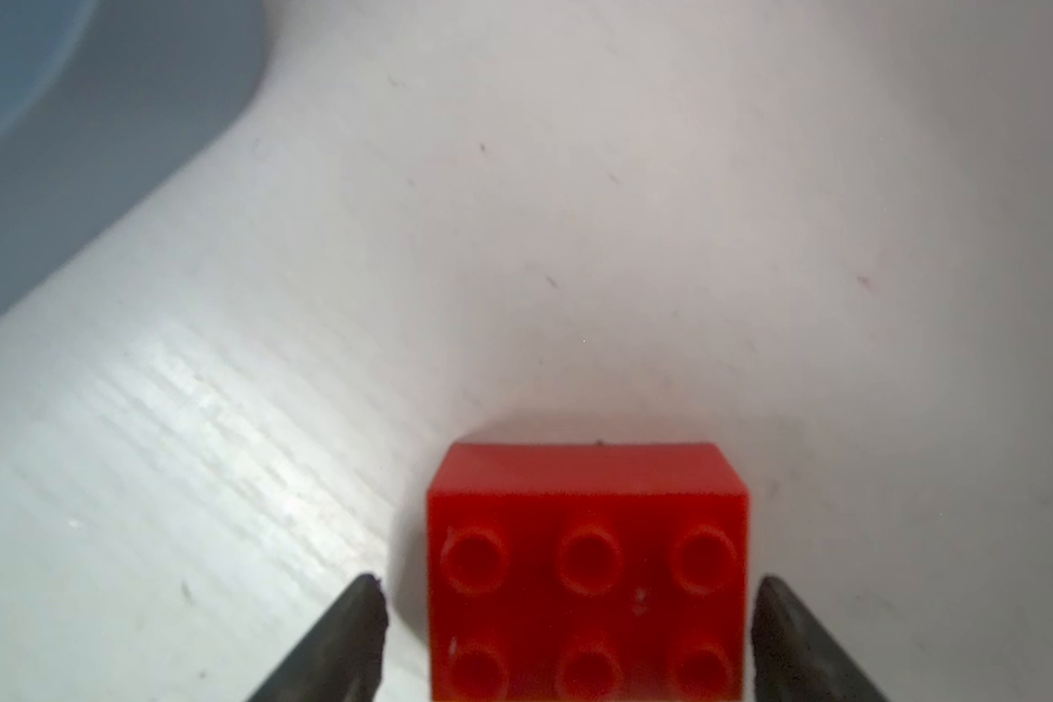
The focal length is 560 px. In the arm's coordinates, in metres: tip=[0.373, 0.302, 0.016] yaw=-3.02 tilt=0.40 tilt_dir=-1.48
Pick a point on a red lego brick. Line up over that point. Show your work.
Red lego brick: at (586, 571)
Spot straight below the gripper: (558, 607)
Gap right in the picture: about 0.003 m
Gap up in the picture: about 0.015 m
Picture right, in the arm's axes = (cos(yaw), sin(yaw)) = (cos(-3.02), sin(-3.02)) = (-0.993, -0.121)
Picture up, in the arm's axes = (-sin(yaw), cos(yaw)) = (0.121, -0.993)
Move = gap right * picture right + gap up * picture up = 0.003 * (-0.993, -0.121) + 0.015 * (0.121, -0.993) = (-0.001, -0.015) m
New position = tip + move = (0.373, 0.302) + (-0.001, -0.015) = (0.372, 0.287) m
Distance to move = sqrt((-0.001)^2 + (-0.015)^2) = 0.015 m
Lined up already (within 0.02 m)? 0.015 < 0.02, so yes
